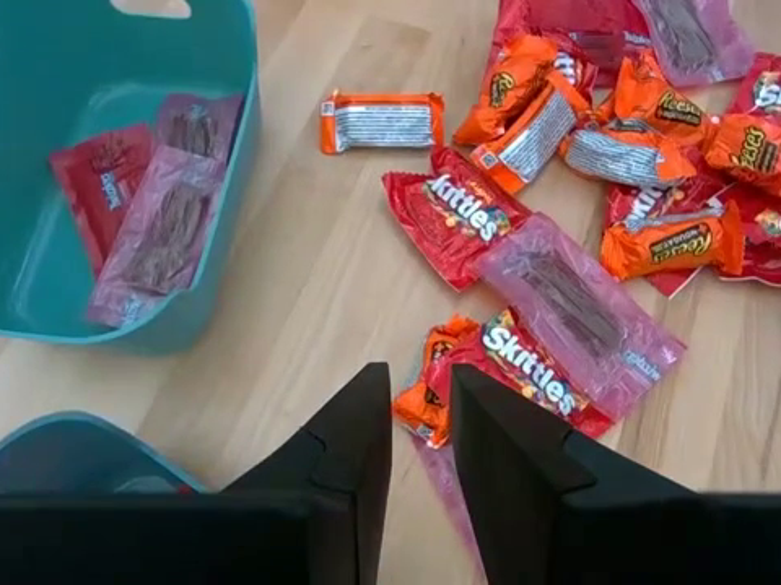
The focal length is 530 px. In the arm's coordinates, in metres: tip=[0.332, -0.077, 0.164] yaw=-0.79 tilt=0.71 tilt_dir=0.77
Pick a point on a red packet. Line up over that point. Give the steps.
Red packet: at (456, 212)
Spot straight below the gripper: (398, 452)
Gap right in the picture ≈ 0.035 m
Gap up in the picture ≈ 0.132 m
Picture right, in the arm's axes = (cos(yaw), sin(yaw)) = (cos(-0.79), sin(-0.79)) = (0.704, -0.710)
Picture up, in the arm's axes = (-sin(yaw), cos(yaw)) = (0.710, 0.704)
Move = gap right × picture right + gap up × picture up = 0.035 × (0.704, -0.710) + 0.132 × (0.710, 0.704) = (0.118, 0.068) m
New position = tip + move = (0.332, -0.077) + (0.118, 0.068) = (0.450, -0.009) m
Length of the move = √(0.118² + 0.068²) = 0.136 m
Lined up before the move (within 0.02 m)? 0.136 ≥ 0.02, so no
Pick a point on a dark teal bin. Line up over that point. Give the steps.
Dark teal bin: at (65, 73)
Spot straight below the gripper: (398, 452)
Gap right in the picture ≈ -0.202 m
Gap up in the picture ≈ 0.220 m
Picture right, in the arm's axes = (cos(yaw), sin(yaw)) = (cos(-0.79), sin(-0.79)) = (0.704, -0.710)
Picture up, in the arm's axes = (-sin(yaw), cos(yaw)) = (0.710, 0.704)
Move = gap right × picture right + gap up × picture up = -0.202 × (0.704, -0.710) + 0.220 × (0.710, 0.704) = (0.014, 0.298) m
New position = tip + move = (0.332, -0.077) + (0.014, 0.298) = (0.346, 0.221) m
Length of the move = √(0.014² + 0.298²) = 0.298 m
Lined up before the move (within 0.02 m)? 0.298 ≥ 0.02, so no
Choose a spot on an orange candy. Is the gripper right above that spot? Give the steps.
Orange candy: at (669, 242)
Spot straight below the gripper: (398, 452)
Gap right in the picture ≈ 0.147 m
Gap up in the picture ≈ 0.105 m
Picture right, in the arm's axes = (cos(yaw), sin(yaw)) = (cos(-0.79), sin(-0.79)) = (0.704, -0.710)
Picture up, in the arm's axes = (-sin(yaw), cos(yaw)) = (0.710, 0.704)
Move = gap right × picture right + gap up × picture up = 0.147 × (0.704, -0.710) + 0.105 × (0.710, 0.704) = (0.178, -0.030) m
New position = tip + move = (0.332, -0.077) + (0.178, -0.030) = (0.510, -0.107) m
Length of the move = √(0.178² + (-0.030)²) = 0.181 m
Lined up (within 0.02 m)? 0.181 ≥ 0.02, so no
